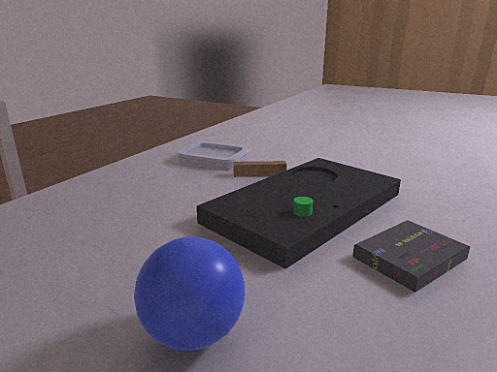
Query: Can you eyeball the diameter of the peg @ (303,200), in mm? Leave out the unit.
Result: 18
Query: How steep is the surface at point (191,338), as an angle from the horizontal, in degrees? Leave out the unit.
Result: 79
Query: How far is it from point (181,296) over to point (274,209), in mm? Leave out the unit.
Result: 183
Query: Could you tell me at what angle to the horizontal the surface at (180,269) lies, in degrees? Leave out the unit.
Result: 33
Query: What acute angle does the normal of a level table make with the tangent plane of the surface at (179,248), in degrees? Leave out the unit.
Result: 81
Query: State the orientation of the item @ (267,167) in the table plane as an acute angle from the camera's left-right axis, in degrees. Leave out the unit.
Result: 2
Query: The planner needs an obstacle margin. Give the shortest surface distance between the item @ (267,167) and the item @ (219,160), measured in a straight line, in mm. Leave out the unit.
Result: 14
